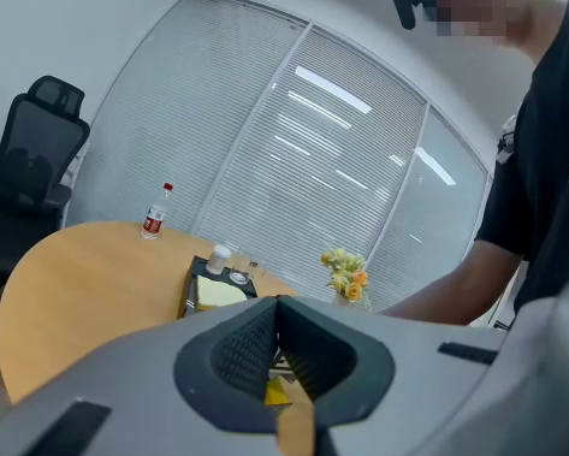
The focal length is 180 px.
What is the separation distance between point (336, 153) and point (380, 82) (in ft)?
2.290

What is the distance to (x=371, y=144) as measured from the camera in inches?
41.61

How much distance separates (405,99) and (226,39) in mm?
1381

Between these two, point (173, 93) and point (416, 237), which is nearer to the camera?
point (173, 93)

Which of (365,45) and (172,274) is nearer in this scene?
(172,274)

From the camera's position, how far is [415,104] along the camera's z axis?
1050mm

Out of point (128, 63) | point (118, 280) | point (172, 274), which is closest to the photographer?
point (118, 280)

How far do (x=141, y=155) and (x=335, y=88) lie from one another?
1.330 metres

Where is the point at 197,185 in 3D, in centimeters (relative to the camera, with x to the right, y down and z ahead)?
(-50.8, -23.9, 97.2)

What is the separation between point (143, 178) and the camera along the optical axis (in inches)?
36.00

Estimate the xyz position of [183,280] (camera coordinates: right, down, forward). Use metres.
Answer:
(-0.308, 0.172, 0.512)

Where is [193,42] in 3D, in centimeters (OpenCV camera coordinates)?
(-61.5, -125.2, 76.6)

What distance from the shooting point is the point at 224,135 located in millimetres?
937

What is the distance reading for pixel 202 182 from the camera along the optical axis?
972mm

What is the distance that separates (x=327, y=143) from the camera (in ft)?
3.352

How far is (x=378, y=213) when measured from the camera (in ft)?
3.781

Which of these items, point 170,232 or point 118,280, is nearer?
point 118,280

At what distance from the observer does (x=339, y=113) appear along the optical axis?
0.993 metres

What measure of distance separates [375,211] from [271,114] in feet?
2.983

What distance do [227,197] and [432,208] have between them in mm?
1509

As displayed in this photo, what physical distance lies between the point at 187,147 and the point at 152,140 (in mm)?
254

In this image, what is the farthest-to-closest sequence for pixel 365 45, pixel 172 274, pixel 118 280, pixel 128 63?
pixel 365 45 → pixel 128 63 → pixel 172 274 → pixel 118 280

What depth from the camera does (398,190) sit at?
1.143 metres
